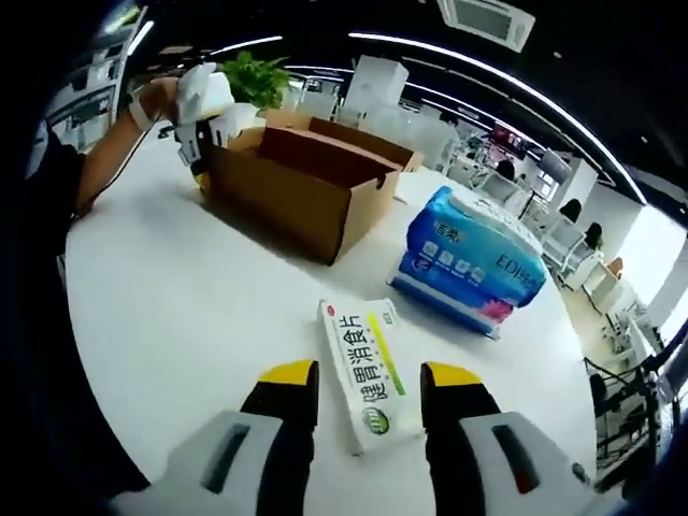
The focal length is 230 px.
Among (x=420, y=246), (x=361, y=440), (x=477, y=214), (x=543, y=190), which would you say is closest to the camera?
(x=361, y=440)

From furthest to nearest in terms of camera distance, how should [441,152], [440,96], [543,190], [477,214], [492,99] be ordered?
1. [440,96]
2. [492,99]
3. [543,190]
4. [441,152]
5. [477,214]

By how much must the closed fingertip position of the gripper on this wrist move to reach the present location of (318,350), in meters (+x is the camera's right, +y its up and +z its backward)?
(-0.046, -0.016, -0.043)

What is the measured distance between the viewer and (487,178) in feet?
6.80

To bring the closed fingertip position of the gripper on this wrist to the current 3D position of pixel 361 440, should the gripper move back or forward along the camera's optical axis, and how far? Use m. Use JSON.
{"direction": "back", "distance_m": 0.028}

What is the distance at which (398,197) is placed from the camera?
1.630ft

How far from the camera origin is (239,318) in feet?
0.55

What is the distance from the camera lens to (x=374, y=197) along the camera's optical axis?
268mm

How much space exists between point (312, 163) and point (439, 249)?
282mm

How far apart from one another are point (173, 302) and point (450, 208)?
0.27 metres

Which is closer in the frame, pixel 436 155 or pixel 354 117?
pixel 436 155

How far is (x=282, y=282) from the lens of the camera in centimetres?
21.5

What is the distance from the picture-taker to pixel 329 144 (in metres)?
0.34

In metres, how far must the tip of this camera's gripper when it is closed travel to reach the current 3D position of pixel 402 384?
0.03

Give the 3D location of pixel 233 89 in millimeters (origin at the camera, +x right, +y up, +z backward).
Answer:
(-433, 585, -504)

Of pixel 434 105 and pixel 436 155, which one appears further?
pixel 434 105

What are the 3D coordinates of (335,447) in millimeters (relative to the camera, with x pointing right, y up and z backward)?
(-17, -124, -113)

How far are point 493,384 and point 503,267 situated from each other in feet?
0.40

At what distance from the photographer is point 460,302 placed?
0.22 metres

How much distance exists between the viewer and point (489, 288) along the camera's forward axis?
19.6cm

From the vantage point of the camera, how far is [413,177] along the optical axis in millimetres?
692

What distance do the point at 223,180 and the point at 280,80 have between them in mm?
640

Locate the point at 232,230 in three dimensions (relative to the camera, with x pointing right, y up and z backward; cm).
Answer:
(-16.2, 4.0, -25.0)

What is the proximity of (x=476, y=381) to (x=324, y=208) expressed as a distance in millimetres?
195

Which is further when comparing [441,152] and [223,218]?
[441,152]

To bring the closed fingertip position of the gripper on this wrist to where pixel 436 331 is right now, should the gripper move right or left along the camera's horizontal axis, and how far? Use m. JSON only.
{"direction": "right", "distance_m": 0.068}

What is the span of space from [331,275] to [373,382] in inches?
5.26
